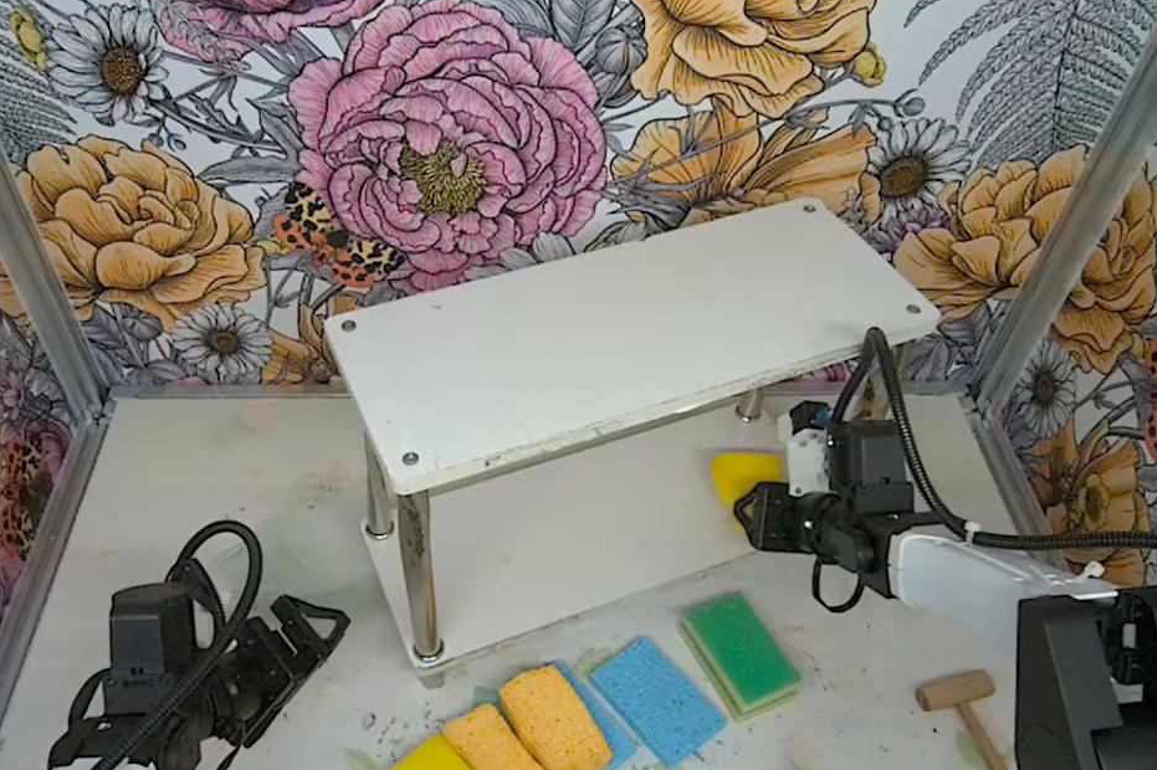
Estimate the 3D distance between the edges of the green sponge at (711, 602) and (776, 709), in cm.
12.4
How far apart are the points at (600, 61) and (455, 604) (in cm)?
57.0
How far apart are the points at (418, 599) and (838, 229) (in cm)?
53.2
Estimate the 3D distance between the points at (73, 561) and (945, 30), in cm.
108.2
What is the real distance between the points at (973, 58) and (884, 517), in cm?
52.9
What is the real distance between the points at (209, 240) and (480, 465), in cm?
58.8
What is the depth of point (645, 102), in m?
0.99
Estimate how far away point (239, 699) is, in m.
0.74
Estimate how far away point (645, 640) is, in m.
1.01
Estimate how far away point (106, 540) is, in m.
1.10
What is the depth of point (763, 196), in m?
1.08
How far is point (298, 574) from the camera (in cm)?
106.7
